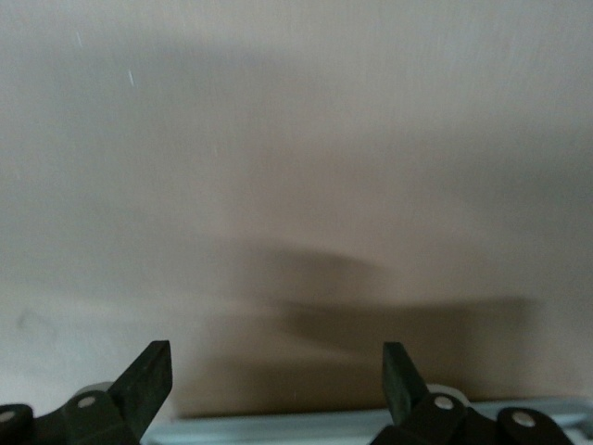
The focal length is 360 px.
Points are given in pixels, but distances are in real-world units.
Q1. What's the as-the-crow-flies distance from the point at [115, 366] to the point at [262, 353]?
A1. Around 10.1 centimeters

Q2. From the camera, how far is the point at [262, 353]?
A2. Around 21.4 centimeters

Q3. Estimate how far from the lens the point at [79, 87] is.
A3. Around 15.9 centimeters

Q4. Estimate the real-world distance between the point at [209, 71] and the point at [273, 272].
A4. Around 10.0 centimeters

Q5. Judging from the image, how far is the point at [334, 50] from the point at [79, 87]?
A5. Around 11.4 centimeters

